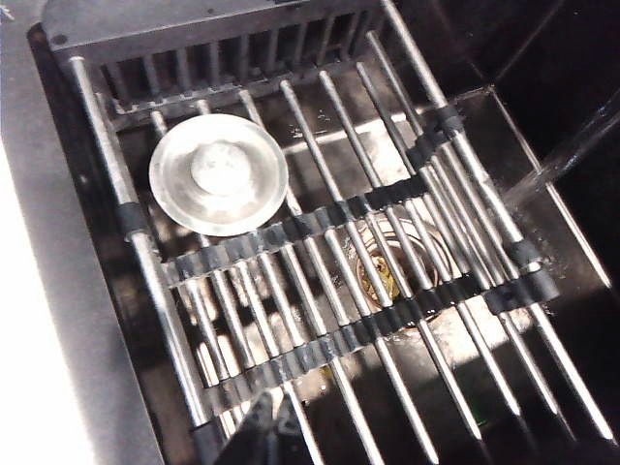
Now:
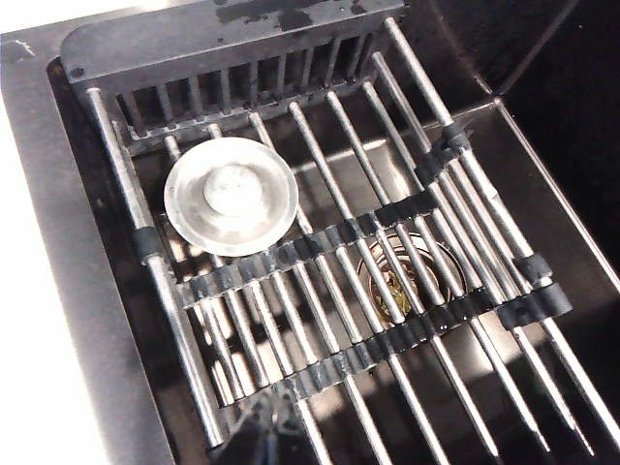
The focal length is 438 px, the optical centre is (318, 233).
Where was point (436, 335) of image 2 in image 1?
[423, 319]
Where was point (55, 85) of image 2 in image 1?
[36, 52]
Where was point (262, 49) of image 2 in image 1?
[253, 22]
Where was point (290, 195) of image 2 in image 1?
[279, 175]
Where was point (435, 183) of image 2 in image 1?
[426, 167]
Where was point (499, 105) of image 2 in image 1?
[492, 91]
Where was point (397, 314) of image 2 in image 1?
[385, 298]
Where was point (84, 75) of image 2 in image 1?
[67, 42]
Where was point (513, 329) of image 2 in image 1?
[500, 314]
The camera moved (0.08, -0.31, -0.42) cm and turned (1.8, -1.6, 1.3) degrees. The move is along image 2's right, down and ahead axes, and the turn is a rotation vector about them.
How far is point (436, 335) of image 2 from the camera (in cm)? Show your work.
In image 1: (423, 319)
Lens distortion: small
With the camera's turn undone = (423, 319) rotated by (-1.8, 1.6, -1.3) degrees = (439, 331)
Parallax in y = 331 − 335 = -4 px, too small to triangulate
Depth ≈ 29.1 cm
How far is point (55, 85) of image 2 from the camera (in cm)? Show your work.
In image 1: (36, 52)
Lens distortion: small
With the camera's turn undone = (36, 52) rotated by (-1.8, 1.6, -1.3) degrees = (52, 77)
Parallax in y = 77 − 85 = -8 px, too small to triangulate
Depth ≈ 23.8 cm
